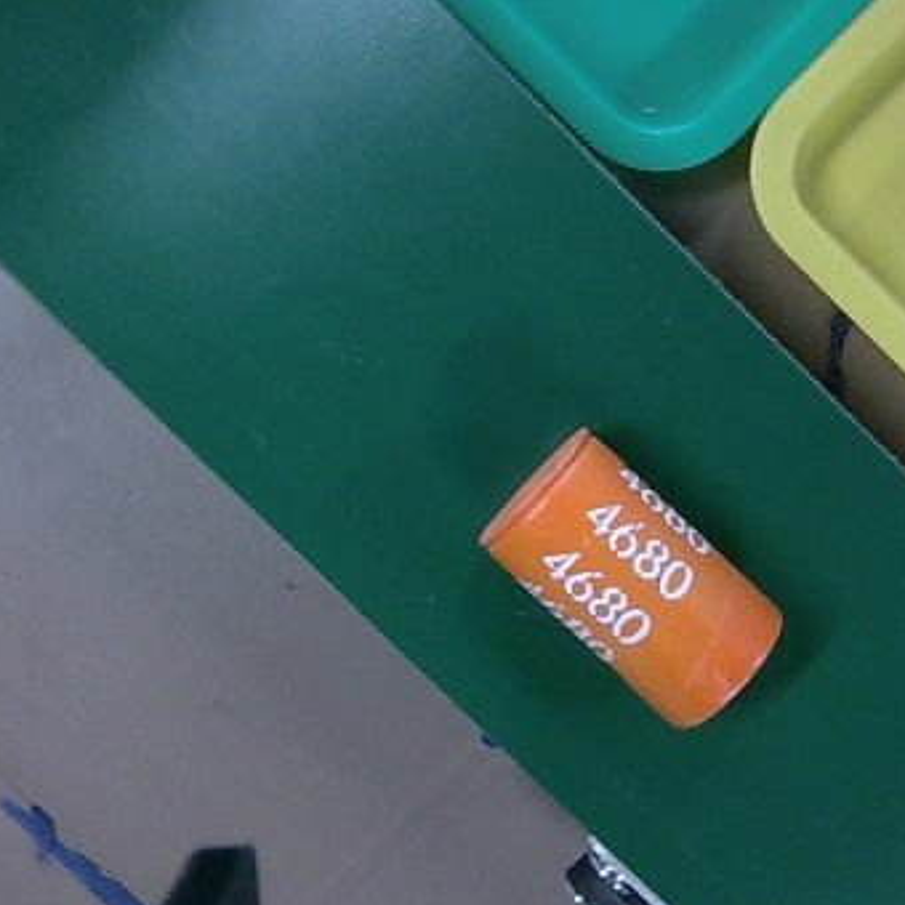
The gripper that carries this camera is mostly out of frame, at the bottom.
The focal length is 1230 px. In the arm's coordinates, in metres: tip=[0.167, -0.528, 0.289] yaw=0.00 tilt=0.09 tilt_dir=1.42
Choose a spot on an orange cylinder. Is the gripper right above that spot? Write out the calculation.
Orange cylinder: pixel (624, 570)
Spot straight below the gripper: (575, 625)
Error right in the picture ~ 0.014 m
Error up in the picture ~ 0.016 m
Picture right, in the arm's axes = (cos(yaw), sin(yaw)) = (cos(0.00), sin(0.00)) = (1.000, 0.000)
Picture up, in the arm's axes = (-sin(yaw), cos(yaw)) = (0.000, 1.000)
Move = error right * picture right + error up * picture up = 0.014 * (1.000, 0.000) + 0.016 * (0.000, 1.000) = (0.014, 0.016) m
New position = tip + move = (0.167, -0.528) + (0.014, 0.016) = (0.181, -0.512) m
Length of the move = sqrt(0.014**2 + 0.016**2) = 0.021 m
Lined up (within 0.02 m)? 0.021 >= 0.02, so no
